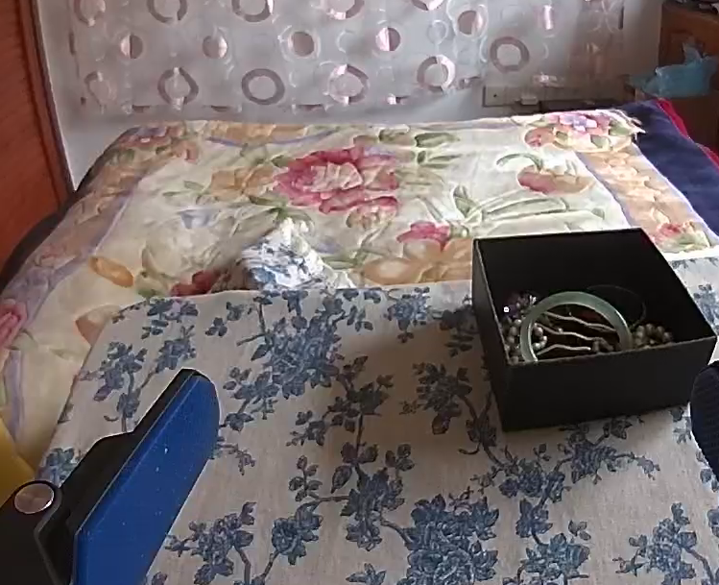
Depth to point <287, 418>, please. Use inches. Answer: Approximately 14.1 inches.
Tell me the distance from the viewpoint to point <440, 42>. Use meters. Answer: Approximately 2.023 meters.
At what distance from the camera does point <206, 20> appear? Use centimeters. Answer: Approximately 193.5 centimeters.
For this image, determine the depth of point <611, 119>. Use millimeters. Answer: Approximately 1421 millimeters.
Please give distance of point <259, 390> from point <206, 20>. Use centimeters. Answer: Approximately 193.0 centimeters.
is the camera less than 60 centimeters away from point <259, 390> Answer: Yes.
